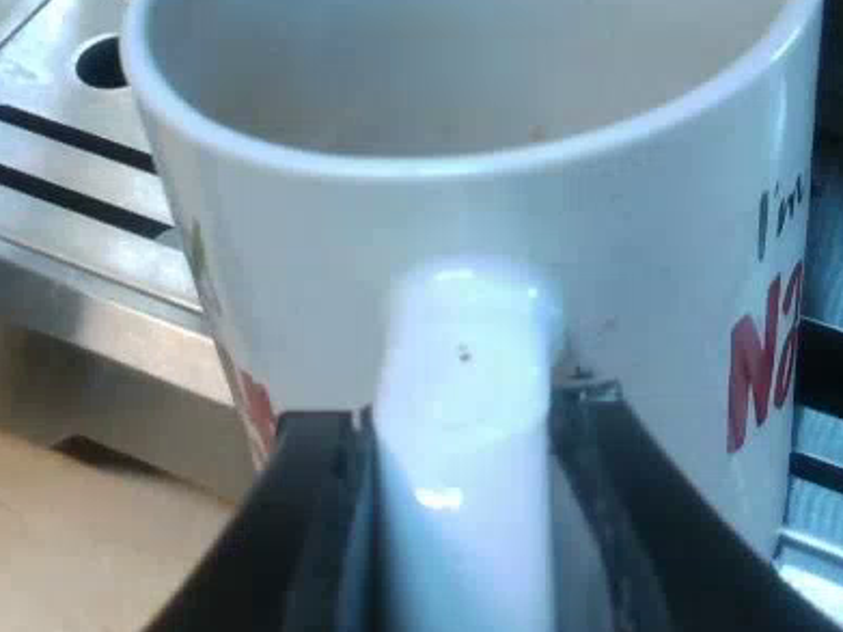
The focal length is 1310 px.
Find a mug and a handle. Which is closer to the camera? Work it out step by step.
Mug: at (494, 57), depth ≈ 20.4 cm
Handle: at (460, 408), depth ≈ 10.6 cm
Depths: 10.6 < 20.4
Answer: handle
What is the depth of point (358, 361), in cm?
14.9
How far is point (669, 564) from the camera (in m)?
0.08
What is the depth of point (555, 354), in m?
0.12
